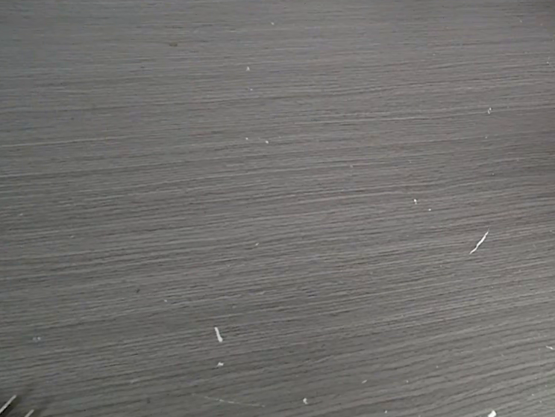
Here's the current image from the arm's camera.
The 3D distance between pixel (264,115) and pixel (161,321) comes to 17.0 centimeters.
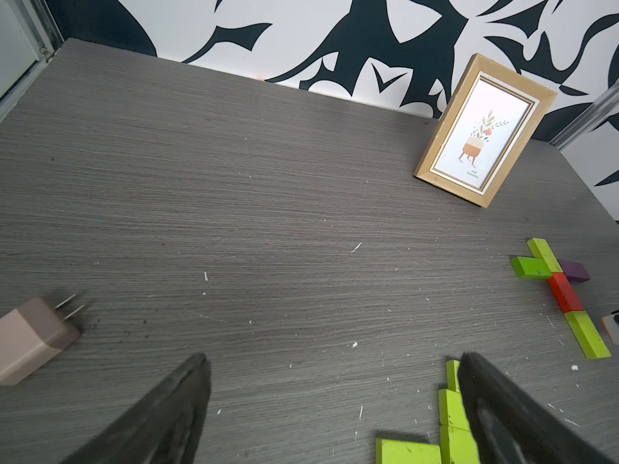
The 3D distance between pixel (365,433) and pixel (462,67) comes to 62.4 centimeters.
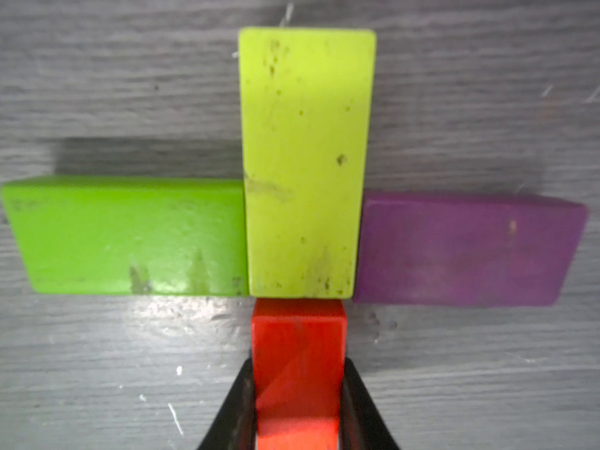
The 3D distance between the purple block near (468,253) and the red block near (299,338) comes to 5.1 centimeters.
